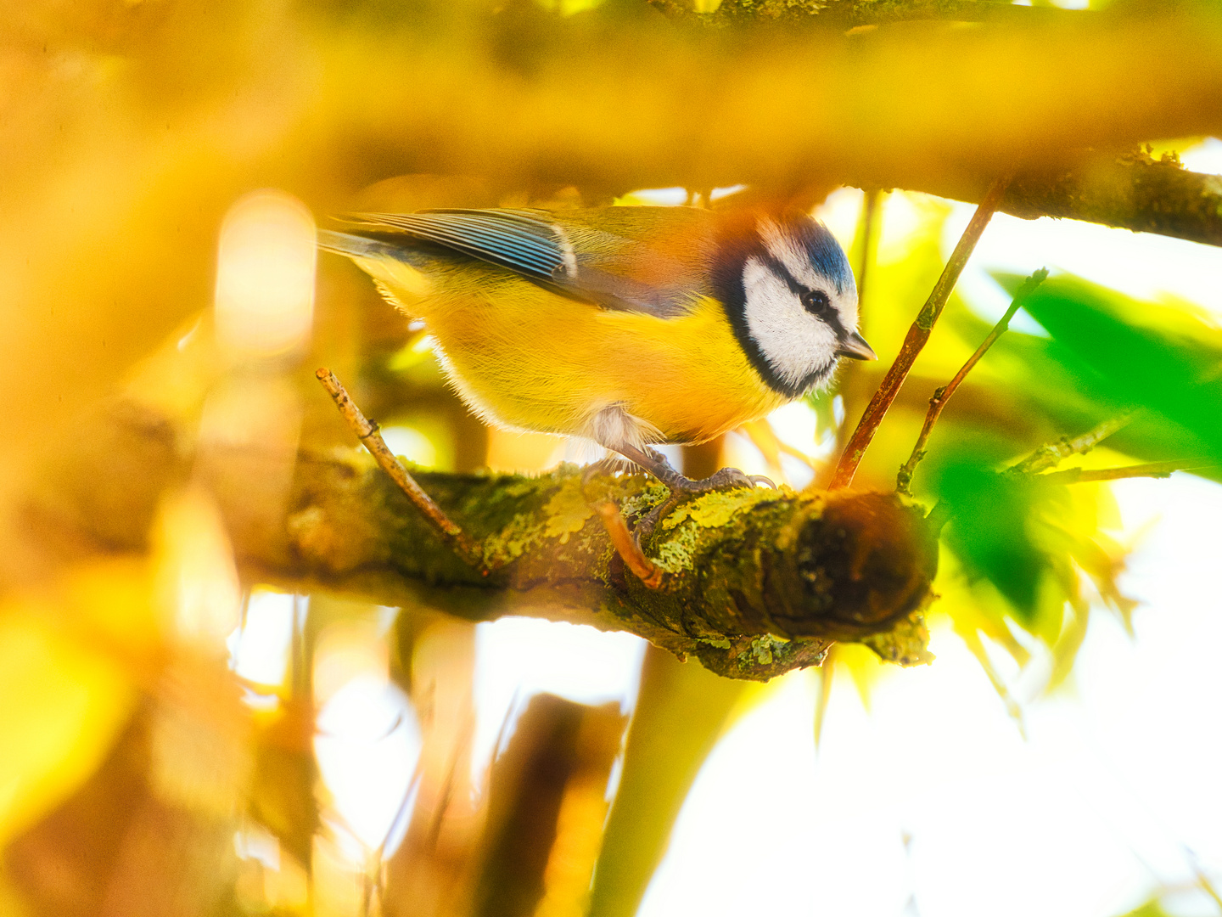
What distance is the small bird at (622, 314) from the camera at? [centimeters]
16.1 centimeters.
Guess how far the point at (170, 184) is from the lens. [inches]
6.0 inches.
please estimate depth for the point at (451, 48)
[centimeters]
14.9 centimeters.
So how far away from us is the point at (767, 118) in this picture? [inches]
5.5 inches.
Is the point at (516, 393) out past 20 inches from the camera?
No.
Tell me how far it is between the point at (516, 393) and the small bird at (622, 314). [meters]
0.025 meters.
